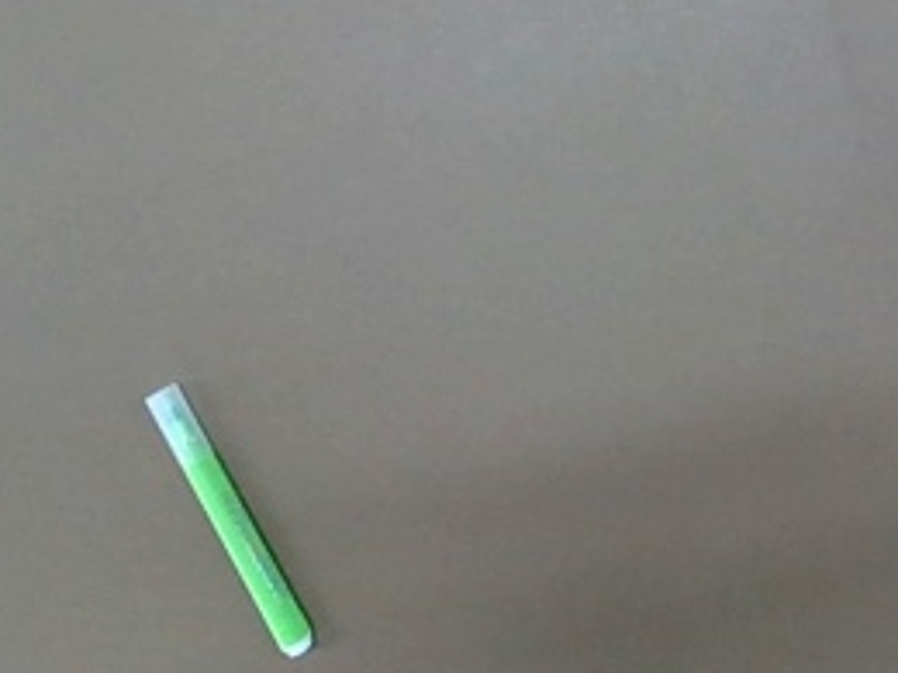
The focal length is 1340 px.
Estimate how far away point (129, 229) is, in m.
0.585
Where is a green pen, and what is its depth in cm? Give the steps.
Pixel: (212, 481)
Edges: (162, 393), (303, 650)
Apparent size = √((303 - 162)² + (650 - 393)²) = 293 px
Actual size ≈ 12.9 cm
Depth = focal length × actual size / apparent size = 1340 × 12.9 / 293 = 59.0 cm
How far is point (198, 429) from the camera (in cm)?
58.8
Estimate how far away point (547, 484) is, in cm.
58.2
